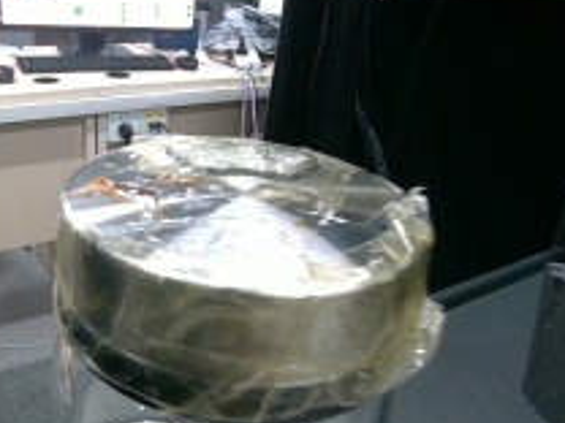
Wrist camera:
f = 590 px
Estimate how far from the lens the spot at (381, 12) is. In cm, please. Answer in JSON.
Answer:
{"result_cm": 124.2}
how far away is the spot at (547, 394) from the camera in this shot
In cm, please. Answer in JSON.
Answer:
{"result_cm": 9.8}
Estimate depth: the spot at (468, 50). In cm, please. Answer in JSON.
Answer:
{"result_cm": 120.0}
